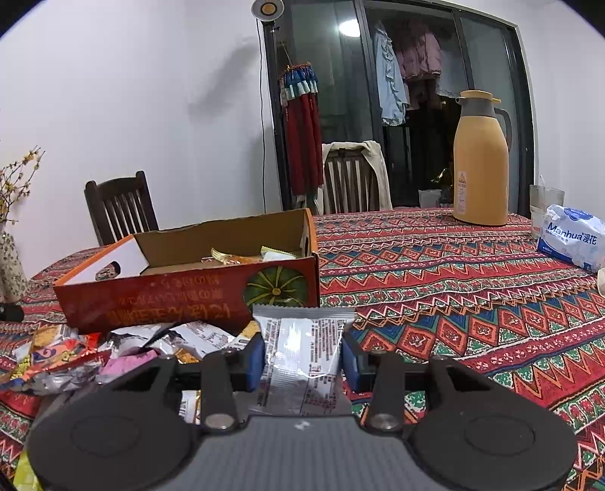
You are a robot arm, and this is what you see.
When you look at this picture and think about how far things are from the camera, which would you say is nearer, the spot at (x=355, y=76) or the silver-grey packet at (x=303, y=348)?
The silver-grey packet at (x=303, y=348) is in front.

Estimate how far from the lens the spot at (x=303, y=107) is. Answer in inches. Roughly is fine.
The depth is 53 in.

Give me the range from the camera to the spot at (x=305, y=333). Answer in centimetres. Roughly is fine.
Estimated at 12 cm.

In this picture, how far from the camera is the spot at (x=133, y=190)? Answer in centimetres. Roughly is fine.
Roughly 106 cm from the viewpoint.

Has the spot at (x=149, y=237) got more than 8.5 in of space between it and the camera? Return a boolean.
True

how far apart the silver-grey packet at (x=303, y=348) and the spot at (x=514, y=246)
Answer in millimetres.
Around 476 mm.

